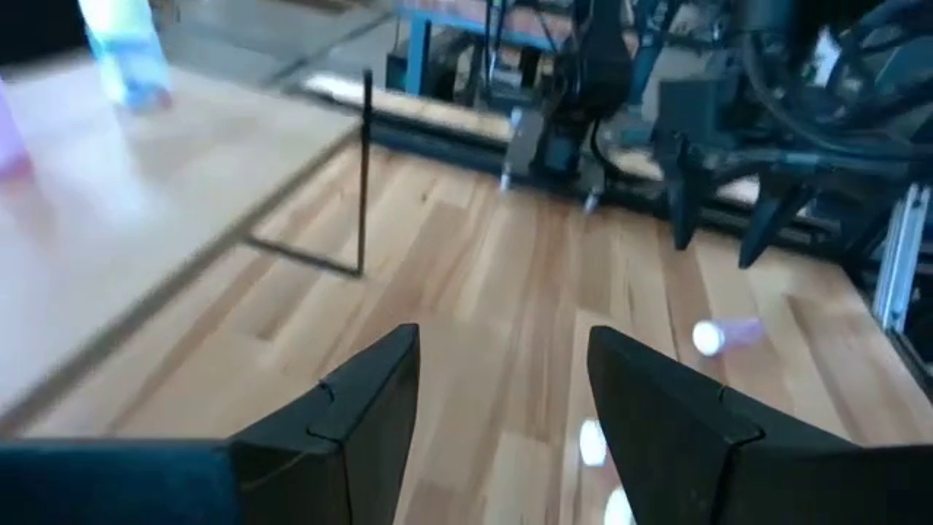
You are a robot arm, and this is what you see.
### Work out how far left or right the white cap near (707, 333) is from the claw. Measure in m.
right 0.191m

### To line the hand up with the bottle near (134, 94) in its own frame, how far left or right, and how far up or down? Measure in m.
left 0.214m, then up 0.057m

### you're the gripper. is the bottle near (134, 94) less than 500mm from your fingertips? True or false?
true

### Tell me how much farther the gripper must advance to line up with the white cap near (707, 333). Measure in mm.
260mm

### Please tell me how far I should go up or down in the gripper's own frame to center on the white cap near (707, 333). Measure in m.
down 0.134m

